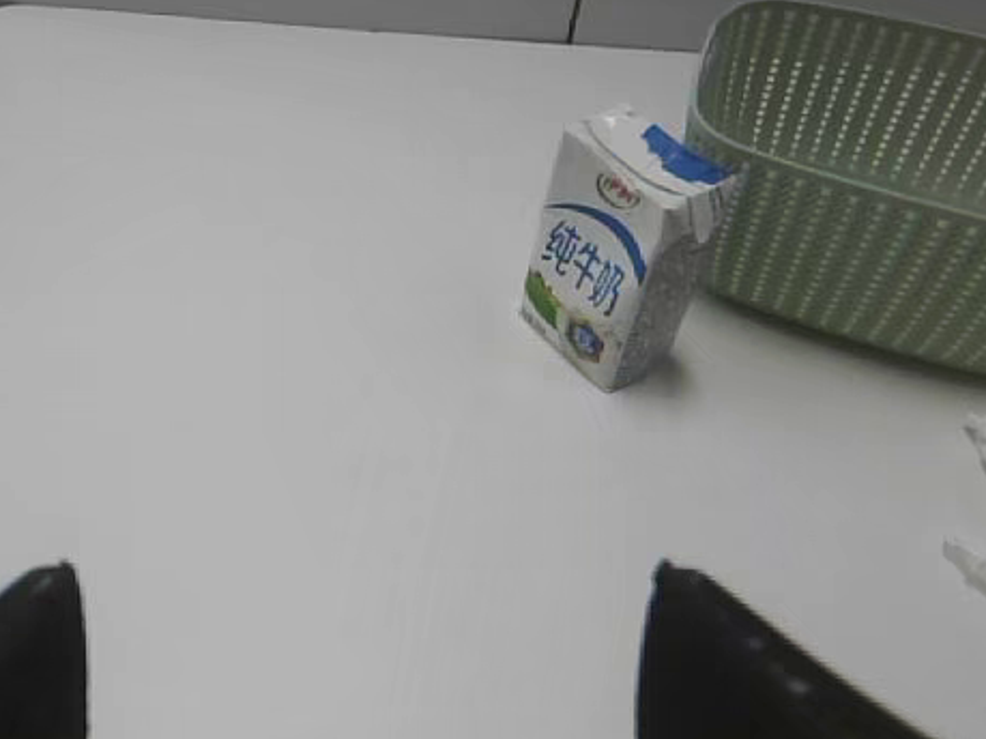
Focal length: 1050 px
The distance separating the basket at pixel x=875, y=230 from the fingertips is 41 cm.
